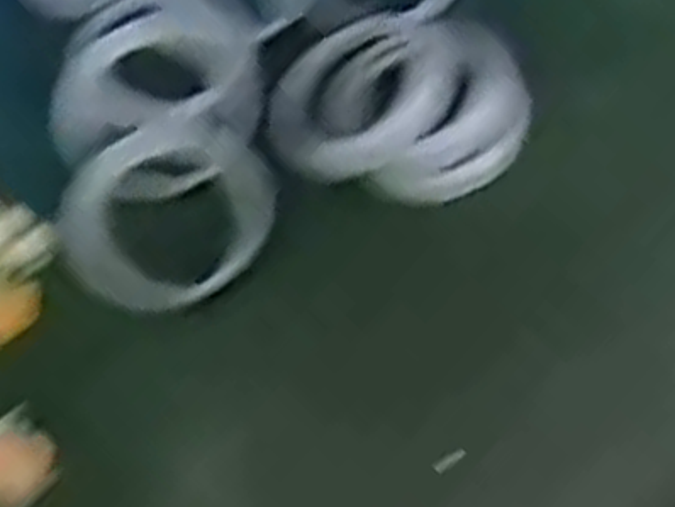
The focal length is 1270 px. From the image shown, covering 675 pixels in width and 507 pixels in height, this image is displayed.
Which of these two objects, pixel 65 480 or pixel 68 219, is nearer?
pixel 65 480

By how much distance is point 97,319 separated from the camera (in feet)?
1.33

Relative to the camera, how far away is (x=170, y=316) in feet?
1.33

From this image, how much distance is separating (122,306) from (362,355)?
7.8 centimetres

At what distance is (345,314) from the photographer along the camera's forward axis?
0.42 meters

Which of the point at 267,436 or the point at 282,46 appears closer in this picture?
the point at 267,436

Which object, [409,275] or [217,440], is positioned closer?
[217,440]

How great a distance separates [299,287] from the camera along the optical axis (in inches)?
16.40

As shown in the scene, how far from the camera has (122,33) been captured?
448mm

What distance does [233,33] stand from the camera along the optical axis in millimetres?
453

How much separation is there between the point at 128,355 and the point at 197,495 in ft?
0.17

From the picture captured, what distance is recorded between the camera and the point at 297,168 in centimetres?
42.9

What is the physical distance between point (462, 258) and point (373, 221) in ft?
0.11

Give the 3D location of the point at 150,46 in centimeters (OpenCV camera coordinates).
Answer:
(-6.4, -7.1, 44.5)

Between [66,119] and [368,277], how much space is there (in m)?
0.12

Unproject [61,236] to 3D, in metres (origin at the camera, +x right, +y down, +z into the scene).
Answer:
(-0.091, -0.005, 0.423)

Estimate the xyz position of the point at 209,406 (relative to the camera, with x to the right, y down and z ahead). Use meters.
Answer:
(-0.040, 0.047, 0.392)

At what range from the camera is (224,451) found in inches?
15.26

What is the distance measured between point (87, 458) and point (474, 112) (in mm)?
170

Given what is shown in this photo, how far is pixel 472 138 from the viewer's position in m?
0.43

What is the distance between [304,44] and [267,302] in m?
0.10
